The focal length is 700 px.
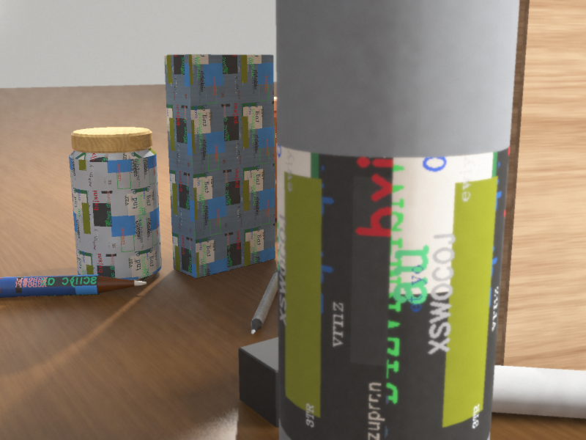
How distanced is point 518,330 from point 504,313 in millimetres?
13

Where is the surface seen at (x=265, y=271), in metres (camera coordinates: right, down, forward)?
(-0.025, 0.046, 0.624)

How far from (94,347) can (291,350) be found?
23.9 centimetres

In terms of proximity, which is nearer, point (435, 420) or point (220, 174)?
point (435, 420)

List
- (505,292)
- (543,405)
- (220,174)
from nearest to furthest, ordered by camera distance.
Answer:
(543,405), (505,292), (220,174)

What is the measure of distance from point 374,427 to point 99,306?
1.117ft

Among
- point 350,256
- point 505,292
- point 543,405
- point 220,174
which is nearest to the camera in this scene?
point 350,256

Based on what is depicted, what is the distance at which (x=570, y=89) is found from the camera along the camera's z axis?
37.7 cm

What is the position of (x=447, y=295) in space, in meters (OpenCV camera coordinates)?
(0.053, 0.026, 0.240)

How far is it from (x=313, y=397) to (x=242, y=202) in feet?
1.241

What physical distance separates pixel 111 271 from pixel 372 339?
380mm

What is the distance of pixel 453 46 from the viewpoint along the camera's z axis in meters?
0.220

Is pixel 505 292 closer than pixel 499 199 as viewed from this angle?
No

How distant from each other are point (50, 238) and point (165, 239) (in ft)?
0.402

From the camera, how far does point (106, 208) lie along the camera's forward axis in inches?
22.23

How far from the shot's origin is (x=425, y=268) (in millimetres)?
235

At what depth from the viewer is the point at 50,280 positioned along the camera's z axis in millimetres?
554

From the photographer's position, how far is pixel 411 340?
0.240 m

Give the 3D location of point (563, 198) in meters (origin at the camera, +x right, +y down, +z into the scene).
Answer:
(0.152, -0.012, 0.391)

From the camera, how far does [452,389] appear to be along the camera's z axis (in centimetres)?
24.9

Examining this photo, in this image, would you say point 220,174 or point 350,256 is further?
point 220,174

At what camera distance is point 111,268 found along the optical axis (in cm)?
57.6

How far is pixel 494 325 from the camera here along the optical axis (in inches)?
10.32
